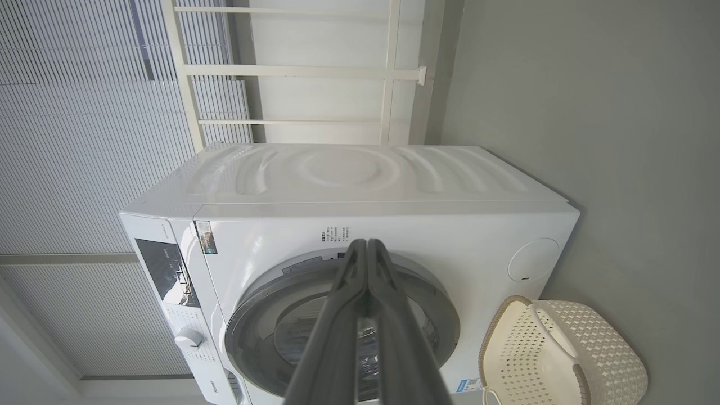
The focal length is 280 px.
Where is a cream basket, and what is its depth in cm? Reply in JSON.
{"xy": [613, 349], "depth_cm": 36.8}
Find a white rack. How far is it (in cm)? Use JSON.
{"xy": [315, 73], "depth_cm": 103.2}
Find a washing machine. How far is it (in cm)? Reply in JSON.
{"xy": [394, 225], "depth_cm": 43.6}
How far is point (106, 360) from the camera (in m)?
1.827
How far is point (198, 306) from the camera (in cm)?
50.4
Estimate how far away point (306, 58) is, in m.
1.046
